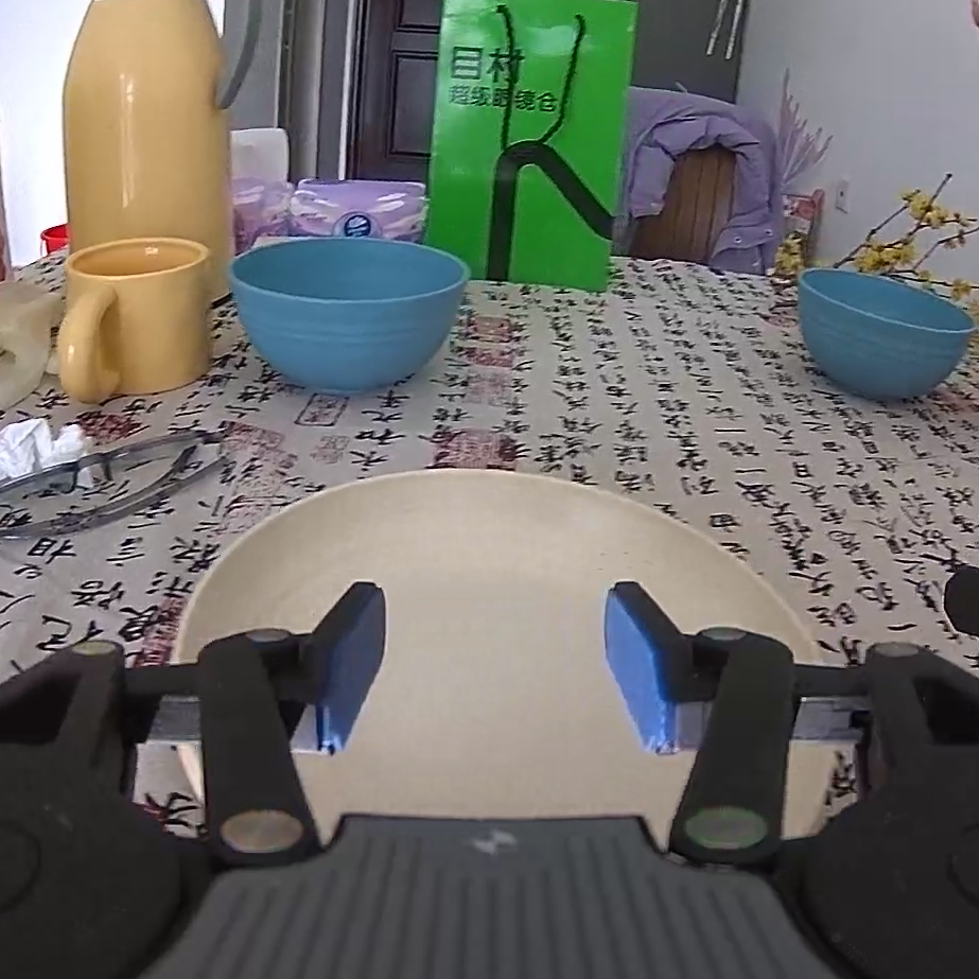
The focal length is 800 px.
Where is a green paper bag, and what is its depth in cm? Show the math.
Location: (532, 74)
Edge pixels: (434, 128), (622, 146)
Size in the image = sqrt((622 - 434)^2 + (146 - 128)^2) = 189 px
Real size: about 16.8 cm
Distance from the camera = focal length * real size / size in the image = 800 * 16.8 / 189 = 71.1 cm
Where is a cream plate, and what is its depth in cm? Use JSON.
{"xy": [491, 711], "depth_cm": 24.9}
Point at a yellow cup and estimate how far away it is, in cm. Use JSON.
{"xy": [138, 299], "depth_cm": 42.1}
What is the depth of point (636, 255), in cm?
134.8
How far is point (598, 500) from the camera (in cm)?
30.2
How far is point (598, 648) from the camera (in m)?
0.276
